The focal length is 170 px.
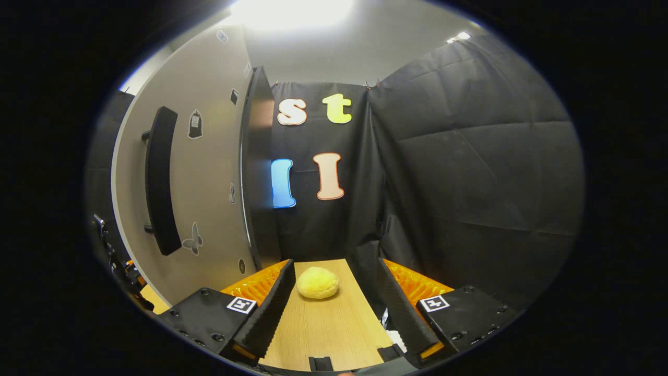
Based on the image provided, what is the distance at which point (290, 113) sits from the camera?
0.799 meters

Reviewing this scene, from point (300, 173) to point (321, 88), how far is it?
2.069ft

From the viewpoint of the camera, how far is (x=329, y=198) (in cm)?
83.5

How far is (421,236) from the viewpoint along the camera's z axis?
1.930 feet

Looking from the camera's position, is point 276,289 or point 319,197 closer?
point 276,289

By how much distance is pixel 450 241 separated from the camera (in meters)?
0.449

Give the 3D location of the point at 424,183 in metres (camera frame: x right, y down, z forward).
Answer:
(0.330, -0.035, 0.561)

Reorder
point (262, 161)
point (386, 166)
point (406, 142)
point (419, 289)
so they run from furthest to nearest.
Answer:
point (386, 166)
point (406, 142)
point (262, 161)
point (419, 289)

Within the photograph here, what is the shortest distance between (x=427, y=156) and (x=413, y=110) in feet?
0.801

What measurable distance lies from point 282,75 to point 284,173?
77.9 cm

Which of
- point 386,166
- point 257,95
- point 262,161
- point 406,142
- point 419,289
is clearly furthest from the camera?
point 386,166

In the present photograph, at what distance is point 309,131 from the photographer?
0.826 metres

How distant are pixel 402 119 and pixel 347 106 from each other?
1.270 feet

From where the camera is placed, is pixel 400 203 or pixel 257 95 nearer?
pixel 257 95

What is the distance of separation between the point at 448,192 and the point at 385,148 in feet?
1.374

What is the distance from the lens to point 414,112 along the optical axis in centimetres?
56.8

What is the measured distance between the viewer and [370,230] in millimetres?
828

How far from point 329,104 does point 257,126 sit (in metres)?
0.630

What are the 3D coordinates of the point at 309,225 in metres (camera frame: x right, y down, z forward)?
(-0.128, 0.190, 0.813)

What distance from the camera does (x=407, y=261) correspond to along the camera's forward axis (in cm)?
65.5

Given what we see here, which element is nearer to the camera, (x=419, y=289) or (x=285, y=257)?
(x=419, y=289)

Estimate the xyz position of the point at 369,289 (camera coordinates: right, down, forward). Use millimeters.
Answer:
(190, 620, 775)

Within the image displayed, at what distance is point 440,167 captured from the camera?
48.6 centimetres
